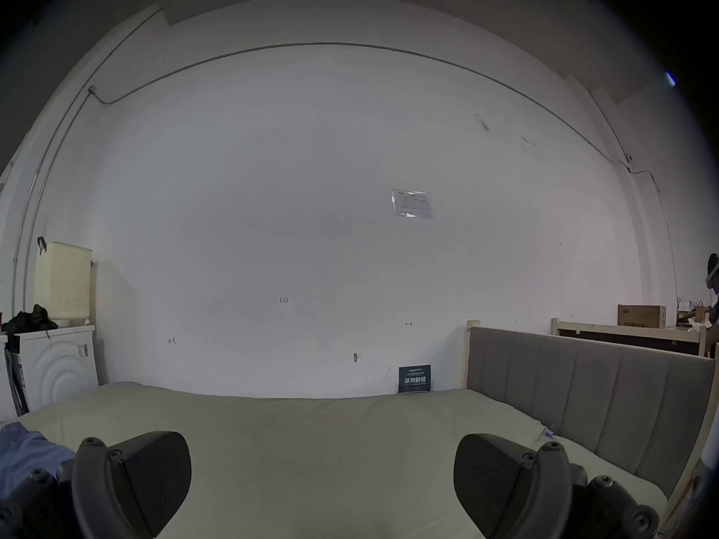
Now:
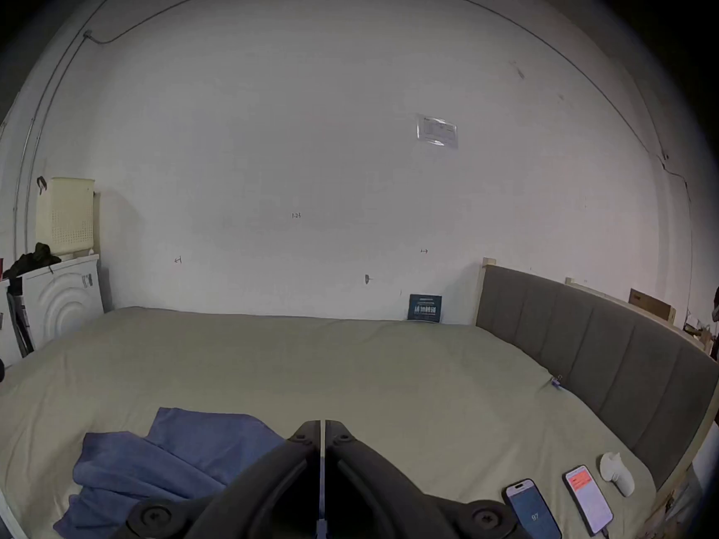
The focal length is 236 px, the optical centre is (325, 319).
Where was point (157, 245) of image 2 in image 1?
[150, 323]
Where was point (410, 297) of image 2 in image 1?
[399, 370]
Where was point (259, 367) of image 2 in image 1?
[254, 453]
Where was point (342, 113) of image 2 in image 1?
[322, 195]
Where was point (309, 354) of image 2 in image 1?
[302, 438]
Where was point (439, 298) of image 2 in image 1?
[428, 367]
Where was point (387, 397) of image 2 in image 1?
[379, 477]
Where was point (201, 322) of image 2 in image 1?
[194, 403]
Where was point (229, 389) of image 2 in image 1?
[225, 476]
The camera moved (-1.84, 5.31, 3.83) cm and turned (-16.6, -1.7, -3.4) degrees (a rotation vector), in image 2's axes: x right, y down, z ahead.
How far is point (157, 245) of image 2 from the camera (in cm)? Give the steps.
Match in image 1: (150, 323)
Lens distortion: too large to triangulate
Depth ≈ 103.5 cm
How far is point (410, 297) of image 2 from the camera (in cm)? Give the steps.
Match in image 1: (399, 370)
Lens distortion: small
Without the rotation = (399, 370) rotated by (16.6, 1.7, 3.4) degrees = (404, 305)
Parallax in y = 305 − 297 = 8 px, too small to triangulate
Depth ≈ 110.6 cm
